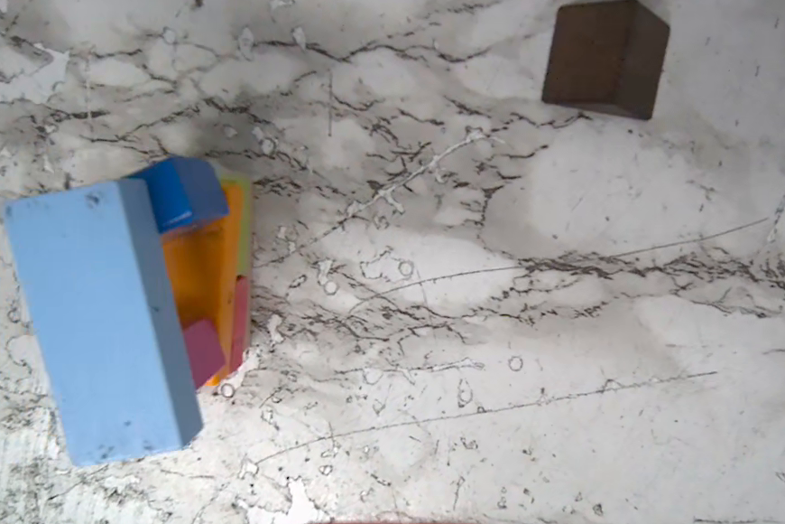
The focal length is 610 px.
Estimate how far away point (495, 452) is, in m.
0.237
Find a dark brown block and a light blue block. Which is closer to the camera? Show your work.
Dark brown block: at (606, 50), depth ≈ 19.2 cm
Light blue block: at (89, 253), depth ≈ 13.6 cm
Comparison: 13.6 < 19.2
Answer: light blue block
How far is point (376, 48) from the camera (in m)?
0.209
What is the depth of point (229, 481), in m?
0.244
